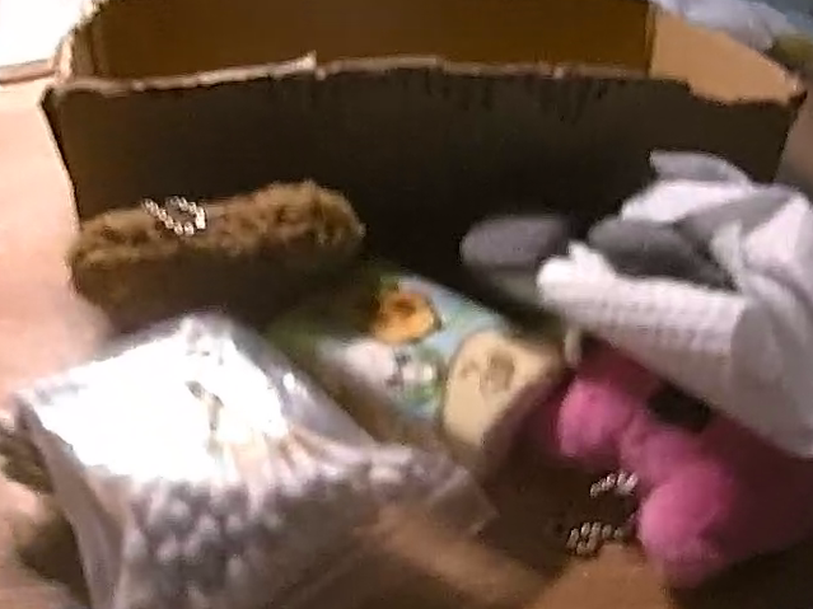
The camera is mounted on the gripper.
Prompt: To look directly at the brown plush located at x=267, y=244, should a person facing the camera head-on turn left or right?
Response: right

Prompt: From the middle of the image, which direction, left or right, should a sideways sweep go so that it meets the brown plush on its way to the border?
Response: left

